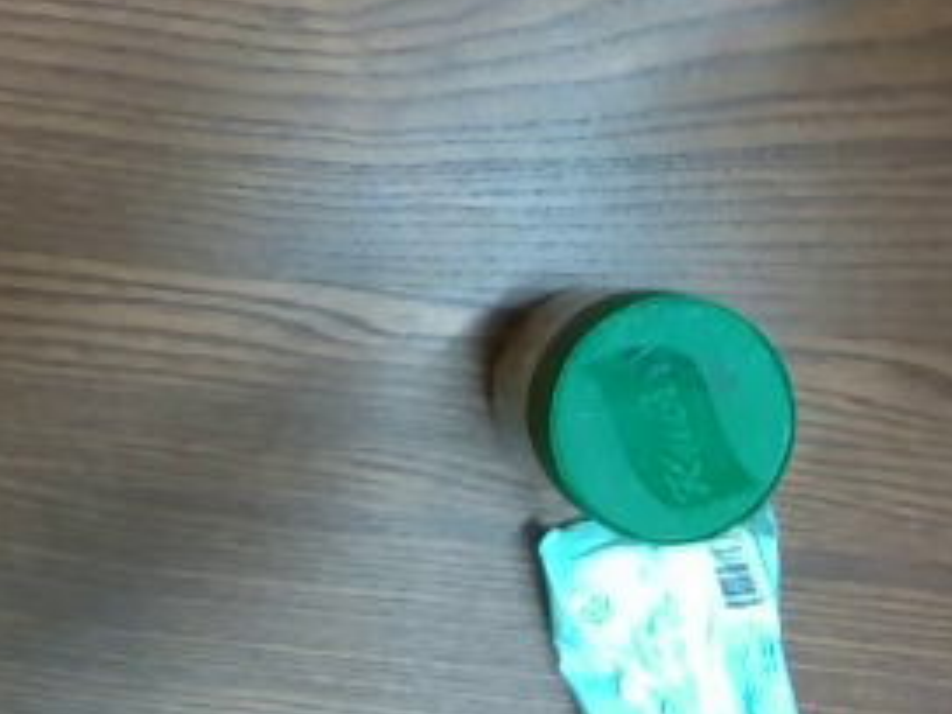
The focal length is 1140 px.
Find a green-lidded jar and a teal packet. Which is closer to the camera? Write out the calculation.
Green-lidded jar: at (642, 390), depth ≈ 29.3 cm
Teal packet: at (666, 607), depth ≈ 35.7 cm
Compare the depths: 29.3 < 35.7
Closer to the camera: green-lidded jar
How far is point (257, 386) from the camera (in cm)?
37.3
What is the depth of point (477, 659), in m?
0.38
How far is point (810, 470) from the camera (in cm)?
38.3
